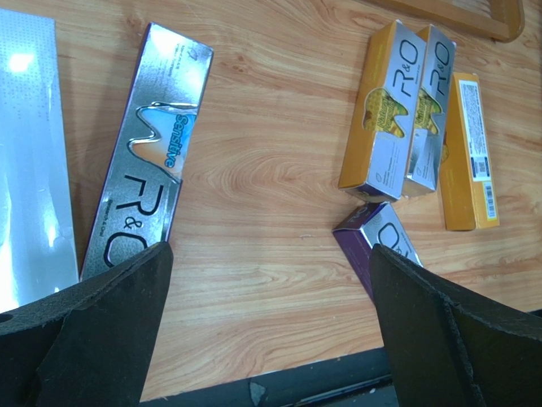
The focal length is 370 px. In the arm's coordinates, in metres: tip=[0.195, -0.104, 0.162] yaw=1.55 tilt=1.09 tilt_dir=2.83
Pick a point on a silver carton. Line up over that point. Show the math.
Silver carton: at (143, 184)
Going straight down, the gripper lands at: (174, 255)
Gap right in the image: about -0.033 m
Gap up in the image: about 0.046 m
Image right, in the arm's axes = (cos(yaw), sin(yaw)) = (cos(1.55), sin(1.55)) = (0.021, 1.000)
Image up, in the arm's axes = (-sin(yaw), cos(yaw)) = (-1.000, 0.021)
Move = gap right * image right + gap up * image up = -0.033 * (0.021, 1.000) + 0.046 * (-1.000, 0.021) = (-0.047, -0.032) m
Goal = tip + move = (0.195, -0.104) + (-0.047, -0.032) = (0.148, -0.136) m
Distance to move = sqrt((-0.047)^2 + (-0.032)^2) = 0.057 m
Already lined up (within 0.02 m)? 0.057 >= 0.02, so no
